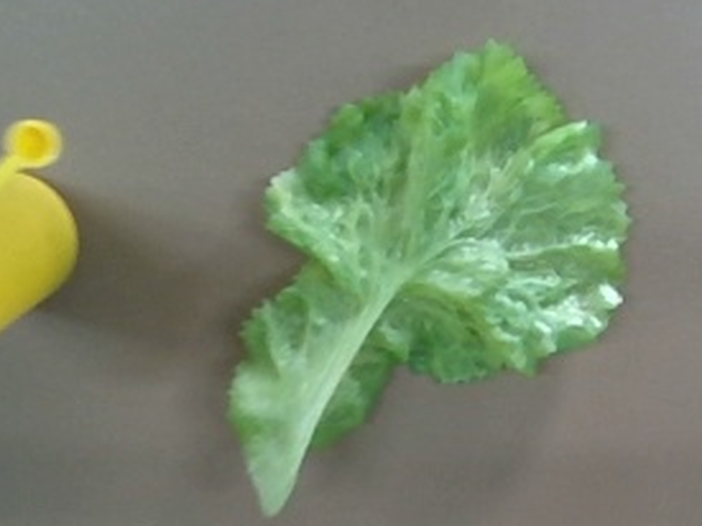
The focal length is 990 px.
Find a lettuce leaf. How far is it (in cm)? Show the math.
Pixel: (430, 259)
Edges: (244, 345), (600, 151)
Apparent span = sqrt((600 - 244)**2 + (345 - 151)**2) = 405 px
True span ~ 14.1 cm
Depth = focal length * true span / apparent span = 990 * 14.1 / 405 = 34.5 cm
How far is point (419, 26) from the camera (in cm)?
33.0
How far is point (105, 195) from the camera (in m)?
0.35
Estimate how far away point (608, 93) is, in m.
0.34
